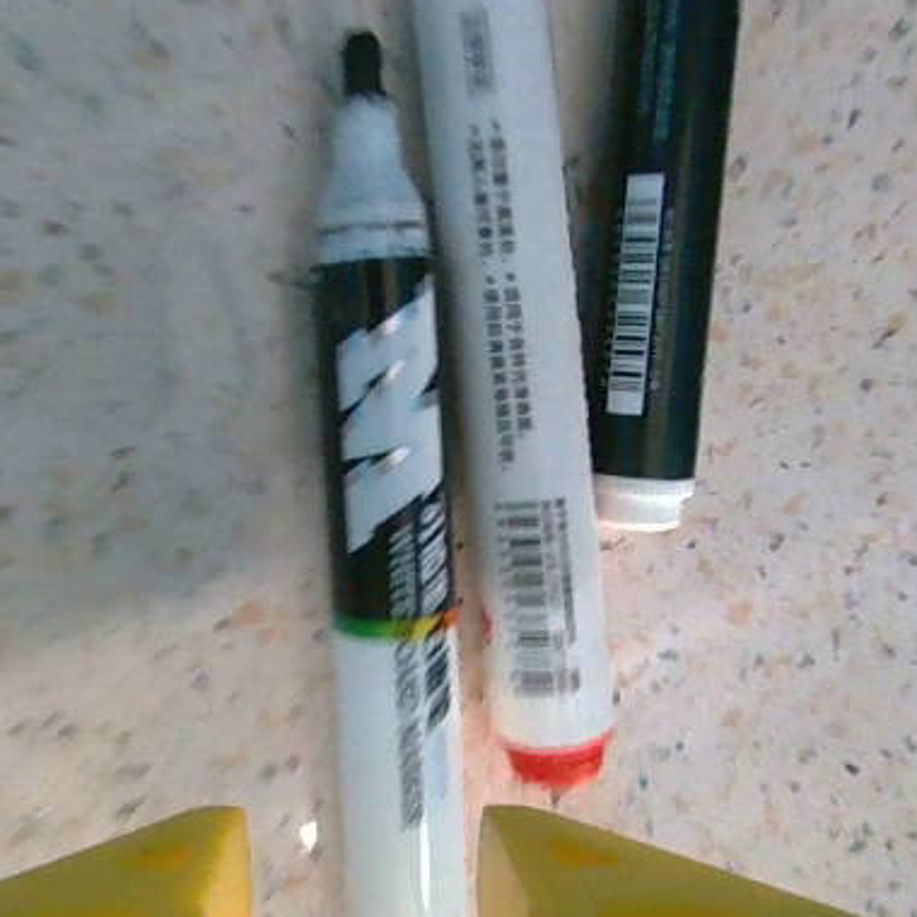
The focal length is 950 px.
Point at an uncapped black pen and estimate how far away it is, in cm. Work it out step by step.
Pixel: (384, 616)
Edges: (330, 555), (453, 548)
Size in pixels = √((453 - 330)² + (555 - 548)²) = 123 px
Physical size ≈ 1.5 cm
Depth = focal length × physical size / size in pixels = 950 × 1.5 / 123 = 11.6 cm
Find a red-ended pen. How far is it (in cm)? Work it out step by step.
Pixel: (505, 351)
Edges: (453, 355), (580, 342)
Size in pixels = √((580 - 453)² + (355 - 342)²) = 128 px
Physical size ≈ 1.6 cm
Depth = focal length × physical size / size in pixels = 950 × 1.6 / 128 = 11.9 cm
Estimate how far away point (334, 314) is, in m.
0.107
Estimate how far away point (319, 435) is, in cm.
12.1
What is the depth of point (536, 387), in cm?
11.3
